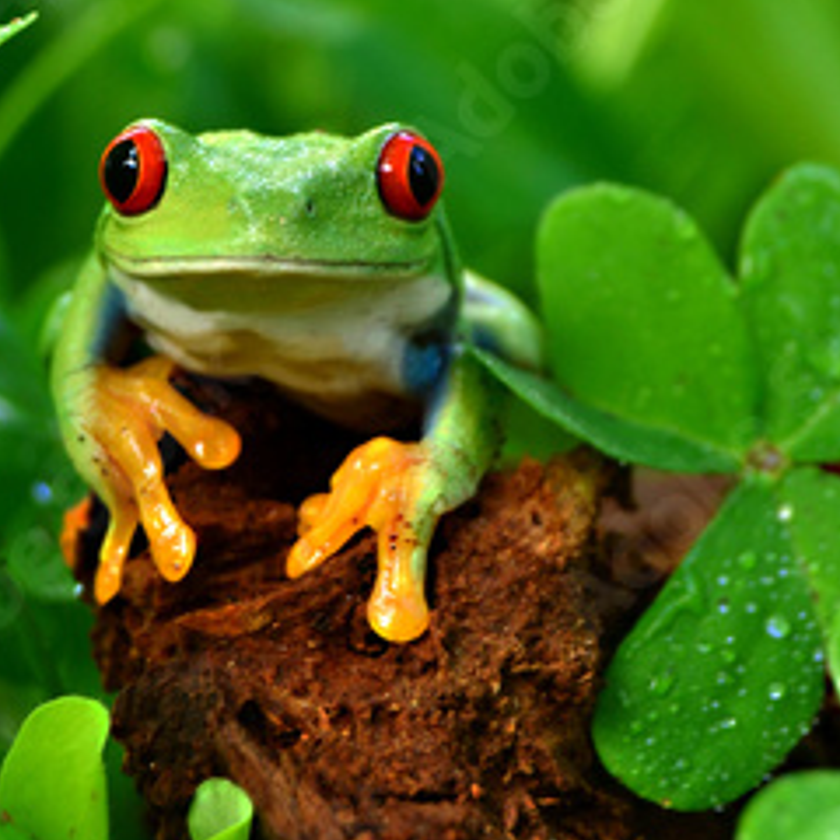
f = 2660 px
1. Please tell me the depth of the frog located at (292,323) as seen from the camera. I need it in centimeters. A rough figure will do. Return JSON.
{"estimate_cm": 17}
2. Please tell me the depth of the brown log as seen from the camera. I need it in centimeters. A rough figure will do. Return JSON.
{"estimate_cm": 15}
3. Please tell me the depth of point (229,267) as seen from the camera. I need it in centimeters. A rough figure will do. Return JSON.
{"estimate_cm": 16}
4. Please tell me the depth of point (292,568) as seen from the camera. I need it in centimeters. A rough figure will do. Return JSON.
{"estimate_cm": 16}
